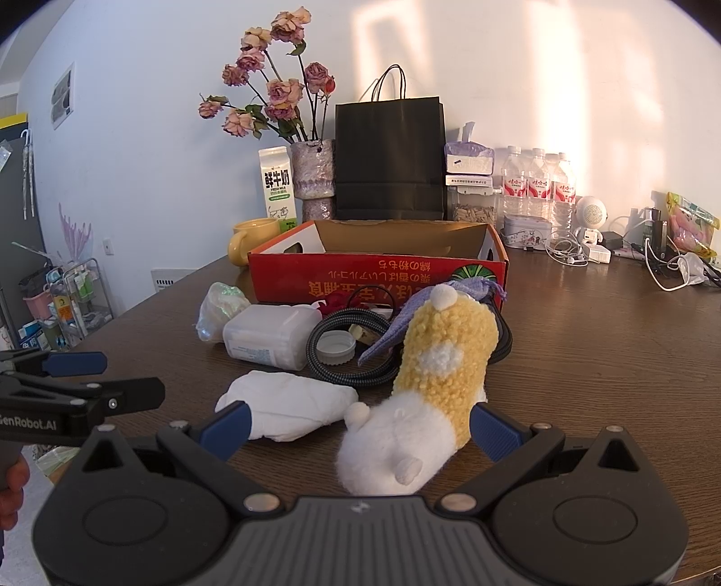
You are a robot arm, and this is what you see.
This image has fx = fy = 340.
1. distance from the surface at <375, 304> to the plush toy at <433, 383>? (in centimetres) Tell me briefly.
~23.4 centimeters
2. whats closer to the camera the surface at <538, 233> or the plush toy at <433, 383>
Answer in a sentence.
The closer one is the plush toy at <433, 383>.
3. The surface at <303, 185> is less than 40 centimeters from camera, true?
no
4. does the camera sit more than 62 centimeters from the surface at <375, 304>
no
